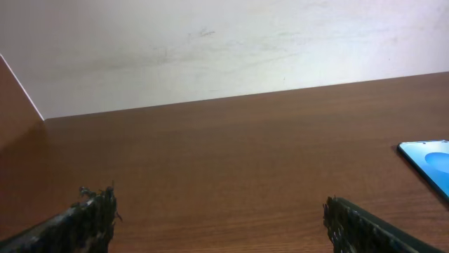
Align with the phone: left or right? right
Tell me whether the jaws would still fall short of the phone once pushed 0.3 metres along their axis. Yes or no? No.
